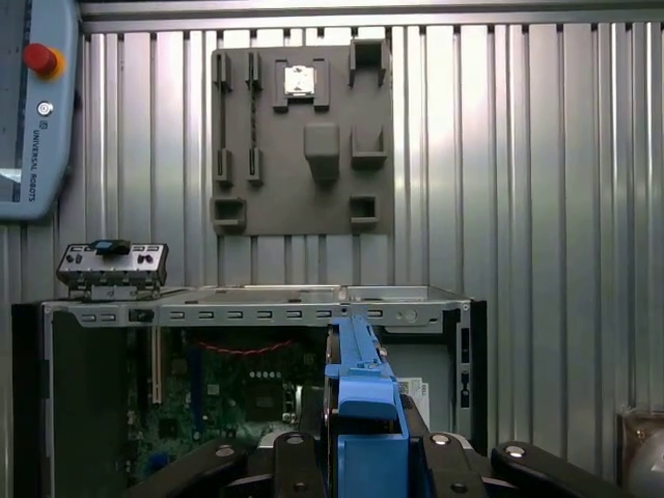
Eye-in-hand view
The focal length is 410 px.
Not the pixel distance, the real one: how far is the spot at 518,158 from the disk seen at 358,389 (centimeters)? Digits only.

42.7

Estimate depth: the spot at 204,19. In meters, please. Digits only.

0.479

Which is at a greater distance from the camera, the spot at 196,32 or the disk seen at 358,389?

spot at 196,32

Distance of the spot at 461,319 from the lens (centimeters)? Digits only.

30.6

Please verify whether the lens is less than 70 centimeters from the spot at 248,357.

yes

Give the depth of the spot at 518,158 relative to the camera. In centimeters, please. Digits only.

47.2

